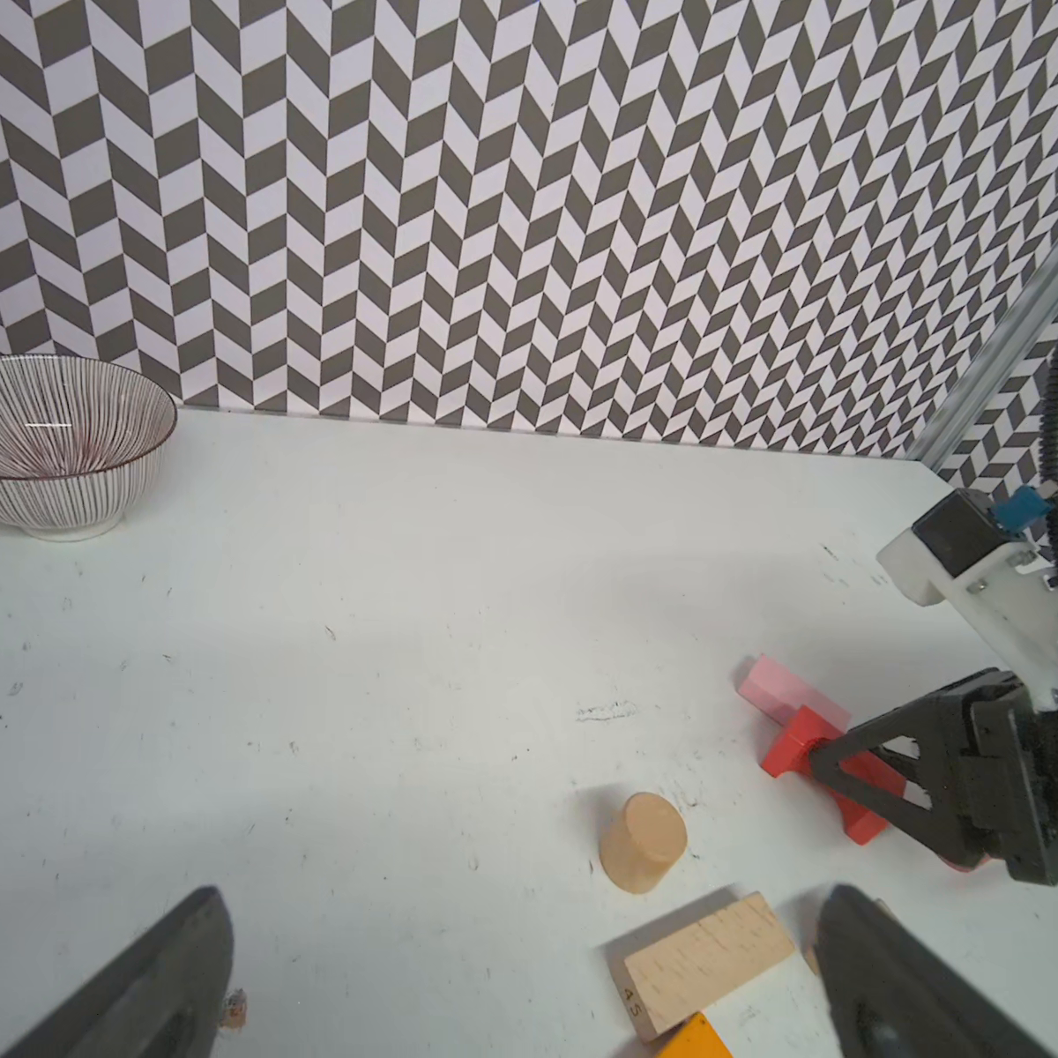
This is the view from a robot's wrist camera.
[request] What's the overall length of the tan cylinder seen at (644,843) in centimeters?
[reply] About 4.0 centimetres.
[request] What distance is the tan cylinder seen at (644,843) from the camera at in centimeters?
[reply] Estimated at 24.3 centimetres.
